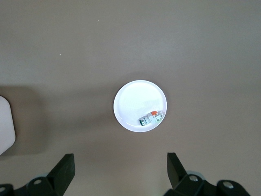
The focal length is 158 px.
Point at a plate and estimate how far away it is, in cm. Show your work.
Location: (134, 102)
Edge pixels: (113, 106), (166, 106)
Size in pixels = 166 - 113 = 53 px
True size ≈ 18.5 cm
Depth = focal length × true size / size in pixels = 158 × 18.5 / 53 = 55.2 cm
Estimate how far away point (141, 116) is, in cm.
56.6
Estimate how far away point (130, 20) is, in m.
0.507
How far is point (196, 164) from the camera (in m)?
0.611
